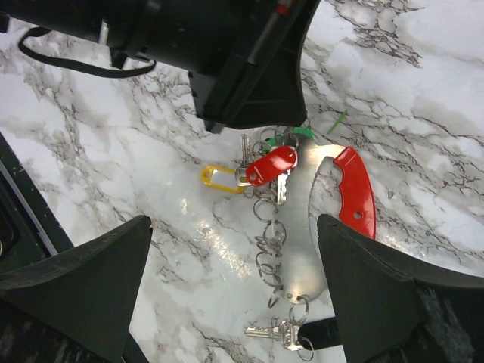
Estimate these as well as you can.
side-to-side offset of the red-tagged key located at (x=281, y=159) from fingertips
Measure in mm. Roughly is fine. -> For the red-tagged key located at (x=281, y=159): 39 mm to the right.
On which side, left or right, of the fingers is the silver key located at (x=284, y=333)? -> Right.
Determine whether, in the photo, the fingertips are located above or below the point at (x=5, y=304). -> In the photo, the fingertips are above the point at (x=5, y=304).
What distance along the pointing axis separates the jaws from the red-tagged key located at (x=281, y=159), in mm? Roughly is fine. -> Around 97 mm to go.
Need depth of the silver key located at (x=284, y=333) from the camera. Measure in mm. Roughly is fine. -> Its depth is about 257 mm.
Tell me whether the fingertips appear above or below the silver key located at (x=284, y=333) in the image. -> The fingertips appear above the silver key located at (x=284, y=333) in the image.
